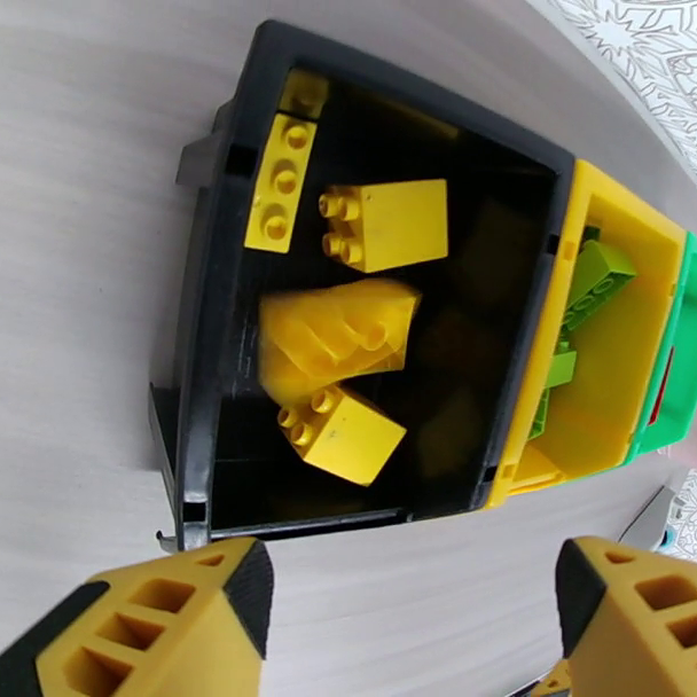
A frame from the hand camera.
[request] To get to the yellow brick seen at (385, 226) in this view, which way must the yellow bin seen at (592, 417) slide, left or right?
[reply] left
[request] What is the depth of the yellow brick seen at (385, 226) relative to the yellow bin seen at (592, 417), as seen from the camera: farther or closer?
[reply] closer
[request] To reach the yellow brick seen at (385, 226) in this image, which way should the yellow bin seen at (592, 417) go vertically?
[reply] up
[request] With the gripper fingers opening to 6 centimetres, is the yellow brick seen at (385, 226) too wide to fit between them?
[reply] no
